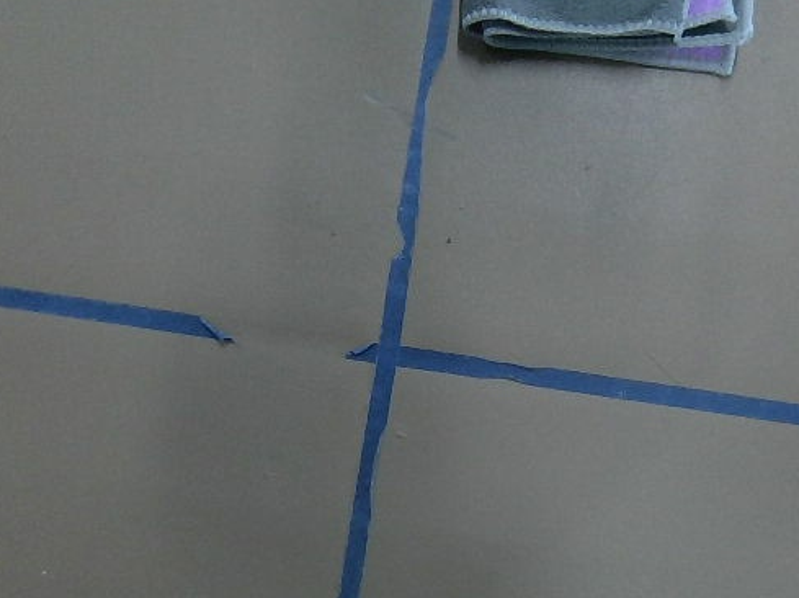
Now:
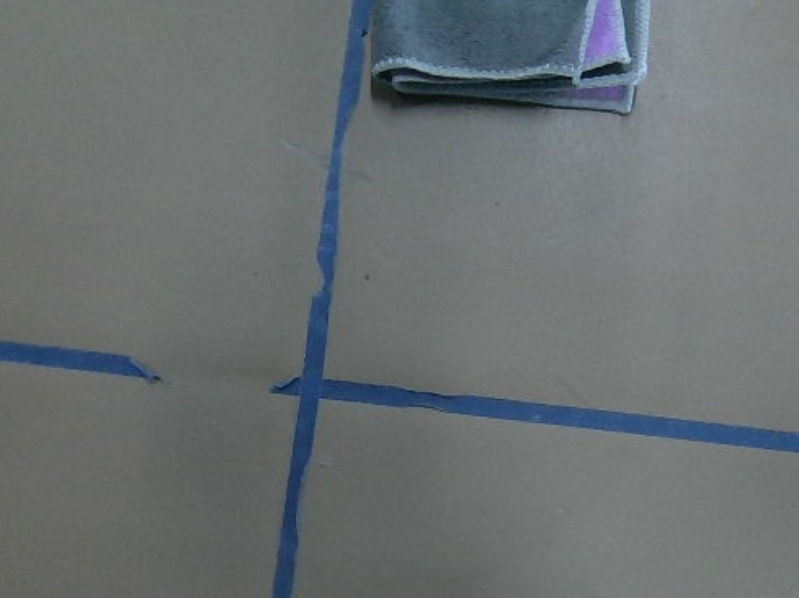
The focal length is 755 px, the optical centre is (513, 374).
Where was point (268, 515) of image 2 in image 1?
[340, 485]
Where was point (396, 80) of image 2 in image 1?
[487, 33]
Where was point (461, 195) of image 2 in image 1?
[550, 157]
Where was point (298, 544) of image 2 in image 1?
[370, 517]
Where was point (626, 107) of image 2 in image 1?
[727, 69]
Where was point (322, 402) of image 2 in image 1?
[399, 370]
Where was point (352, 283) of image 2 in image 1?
[433, 247]
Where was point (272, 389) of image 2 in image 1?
[347, 355]
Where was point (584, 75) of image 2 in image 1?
[686, 33]
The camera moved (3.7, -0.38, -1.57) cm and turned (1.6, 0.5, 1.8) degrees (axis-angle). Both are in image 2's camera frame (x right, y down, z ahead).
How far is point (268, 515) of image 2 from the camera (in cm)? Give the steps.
In image 1: (340, 485)
Lens distortion: small
Without the rotation = (340, 485) rotated by (-1.6, -0.5, -1.8) degrees = (336, 512)
Disparity in x = 336 − 268 = 68 px
Pixels from centre = 336 − 513 = -177 px
Depth = (focal length × move right − pixels from centre × move ahead) ÷ disparity = (755 × 3.7 − (-177) × (-1.57)) ÷ 68 = (2793.5 − 277.89) ÷ 68 = 2515.61 ÷ 68 = 37.0 cm
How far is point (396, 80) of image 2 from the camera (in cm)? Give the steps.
In image 1: (487, 33)
Lens distortion: small
Without the rotation = (487, 33) rotated by (-1.6, -0.5, -1.8) degrees = (471, 59)
Disparity in x = 471 − 396 = 75 px
Pixels from centre = 471 − 513 = -42 px
Depth = (focal length × move right − pixels from centre × move ahead) ÷ disparity = (755 × 3.7 − (-42) × (-1.57)) ÷ 75 = (2793.5 − 65.94) ÷ 75 = 2727.56 ÷ 75 = 36.4 cm
